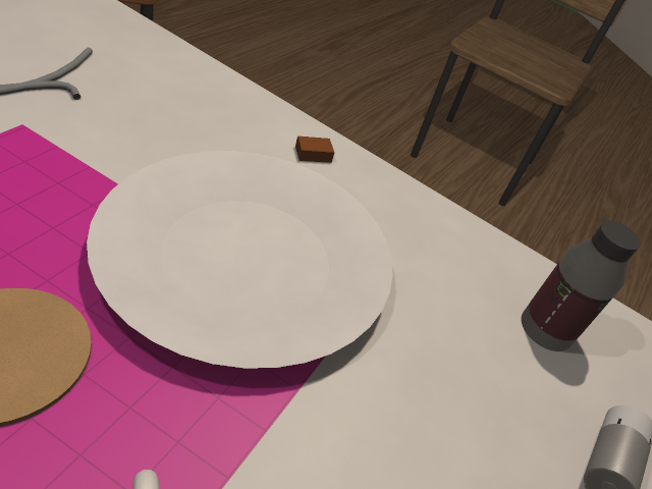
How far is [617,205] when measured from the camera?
227.0 cm

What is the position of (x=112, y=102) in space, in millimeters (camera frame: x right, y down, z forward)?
(-202, -135, 559)

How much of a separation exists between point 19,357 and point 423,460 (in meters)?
0.254

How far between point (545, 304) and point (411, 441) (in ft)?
0.518

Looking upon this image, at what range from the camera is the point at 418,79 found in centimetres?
265.2

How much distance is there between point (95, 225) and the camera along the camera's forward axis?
0.416 metres

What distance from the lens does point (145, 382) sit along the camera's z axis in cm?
36.2

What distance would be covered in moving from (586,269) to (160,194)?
33.1cm

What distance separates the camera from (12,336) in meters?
0.361

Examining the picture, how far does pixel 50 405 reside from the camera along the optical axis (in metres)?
0.339

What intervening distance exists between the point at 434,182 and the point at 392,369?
5.718 ft

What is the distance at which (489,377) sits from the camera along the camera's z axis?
0.421 metres

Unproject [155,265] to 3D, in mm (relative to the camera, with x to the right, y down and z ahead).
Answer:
(-122, 15, 422)

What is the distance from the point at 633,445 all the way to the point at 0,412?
0.384m

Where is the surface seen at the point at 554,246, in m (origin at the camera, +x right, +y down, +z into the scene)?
(0.809, 0.005, 1.977)

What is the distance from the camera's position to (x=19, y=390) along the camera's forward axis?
1.109 ft

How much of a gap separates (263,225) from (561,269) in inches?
9.40

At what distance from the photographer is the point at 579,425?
40.8 cm
